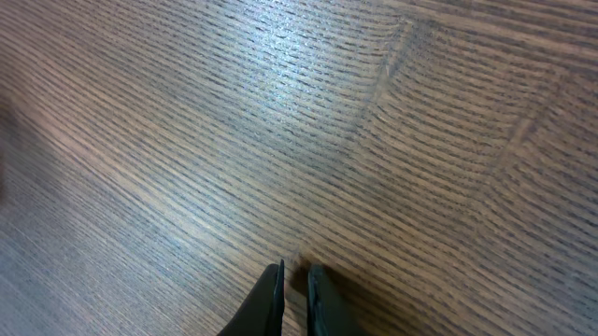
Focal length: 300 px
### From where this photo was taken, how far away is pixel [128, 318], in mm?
132 mm

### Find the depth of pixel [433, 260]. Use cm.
8.3 cm

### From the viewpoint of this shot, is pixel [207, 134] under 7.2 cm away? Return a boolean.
false

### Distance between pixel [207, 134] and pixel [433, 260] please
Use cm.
8.2 cm

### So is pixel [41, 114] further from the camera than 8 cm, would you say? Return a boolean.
true

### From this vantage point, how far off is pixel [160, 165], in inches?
4.6 in

